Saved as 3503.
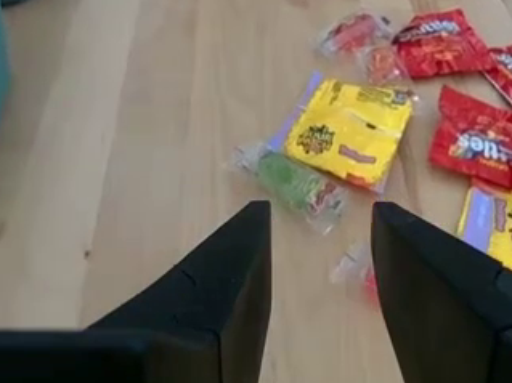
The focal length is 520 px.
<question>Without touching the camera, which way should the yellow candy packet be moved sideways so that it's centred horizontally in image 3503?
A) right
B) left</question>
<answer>B) left</answer>
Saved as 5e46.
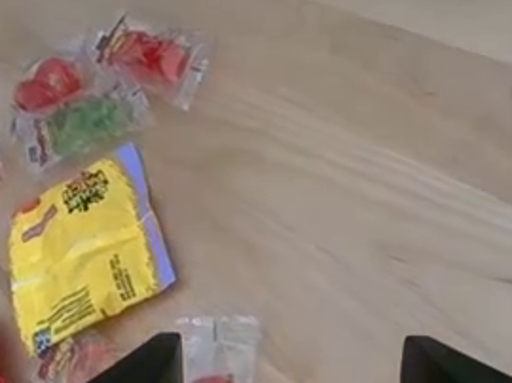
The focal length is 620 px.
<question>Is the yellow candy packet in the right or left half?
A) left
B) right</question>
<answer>A) left</answer>
